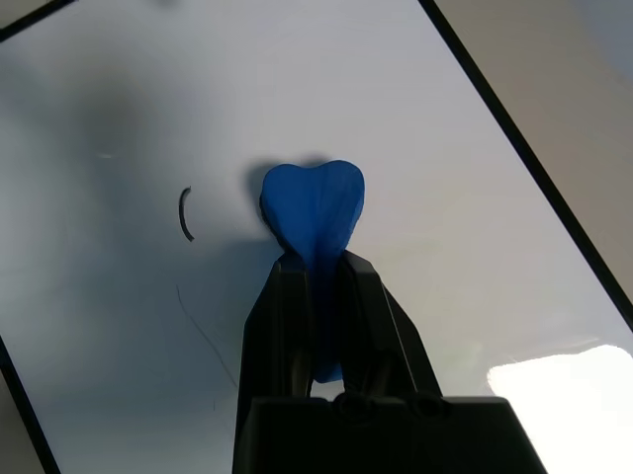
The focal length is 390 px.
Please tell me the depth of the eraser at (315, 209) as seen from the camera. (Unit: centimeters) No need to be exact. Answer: 15 cm
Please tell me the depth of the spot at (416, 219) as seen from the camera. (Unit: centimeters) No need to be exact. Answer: 18 cm
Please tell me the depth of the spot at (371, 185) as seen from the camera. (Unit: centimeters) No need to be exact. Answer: 18 cm
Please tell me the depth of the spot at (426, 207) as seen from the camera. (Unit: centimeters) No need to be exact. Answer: 18 cm
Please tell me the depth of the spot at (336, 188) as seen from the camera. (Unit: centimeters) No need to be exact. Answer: 15 cm
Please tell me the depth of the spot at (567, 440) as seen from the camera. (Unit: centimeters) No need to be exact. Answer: 17 cm
